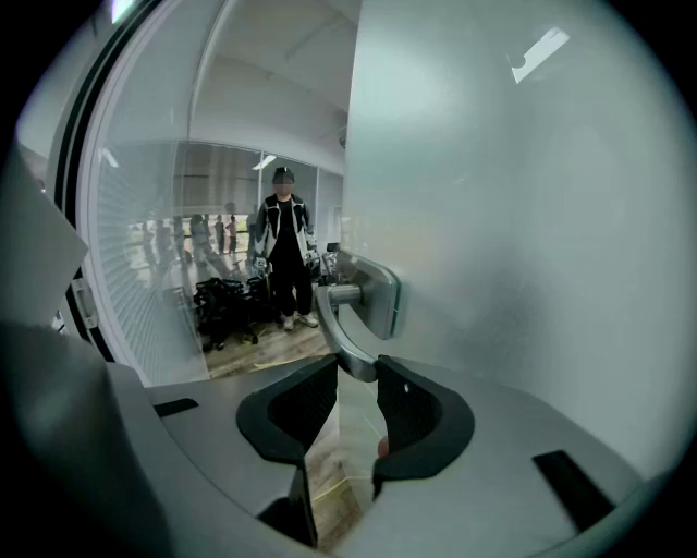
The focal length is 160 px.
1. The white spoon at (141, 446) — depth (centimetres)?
no white spoon visible
